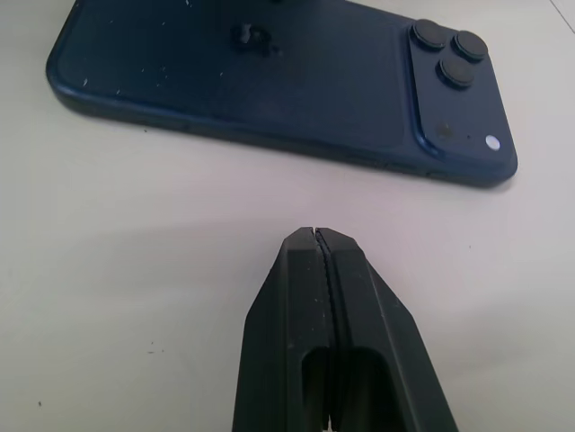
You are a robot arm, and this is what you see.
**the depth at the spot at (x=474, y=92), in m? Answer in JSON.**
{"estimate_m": 0.148}

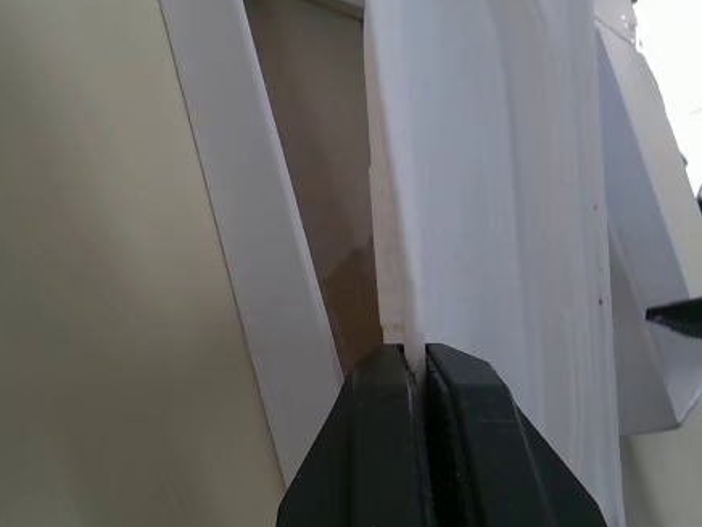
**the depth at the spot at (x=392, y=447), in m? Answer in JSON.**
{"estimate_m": 0.067}

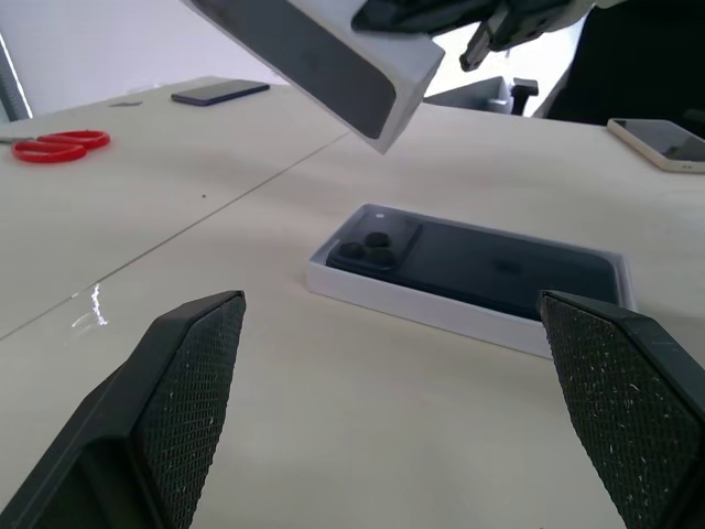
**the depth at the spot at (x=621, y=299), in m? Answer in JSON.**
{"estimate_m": 0.226}

